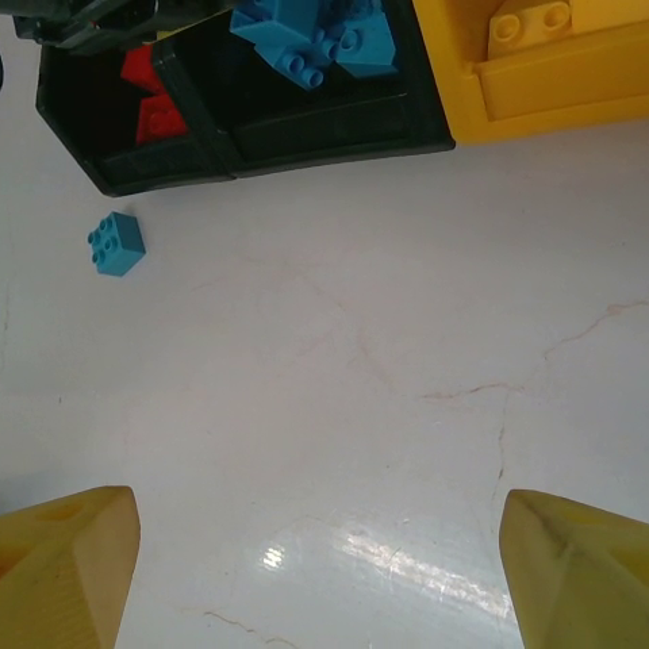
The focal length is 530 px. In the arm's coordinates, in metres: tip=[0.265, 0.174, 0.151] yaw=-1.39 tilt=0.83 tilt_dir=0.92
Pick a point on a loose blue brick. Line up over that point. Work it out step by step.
Loose blue brick: pixel (118, 244)
Spot straight below the gripper: (532, 443)
Offset right in the image ≈ -0.255 m
Offset up in the image ≈ 0.116 m
Image right, in the arm's axes = (cos(yaw), sin(yaw)) = (cos(-1.39), sin(-1.39)) = (0.180, -0.984)
Image up, in the arm's axes = (-sin(yaw), cos(yaw)) = (0.984, 0.180)
Move = offset right × image right + offset up × image up = -0.255 × (0.180, -0.984) + 0.116 × (0.984, 0.180) = (0.068, 0.272) m
Goal = tip + move = (0.265, 0.174) + (0.068, 0.272) = (0.333, 0.446) m
Length of the move = √(0.068² + 0.272²) = 0.280 m
Lined up to begin with (within 0.02 m)? 0.280 ≥ 0.02, so no
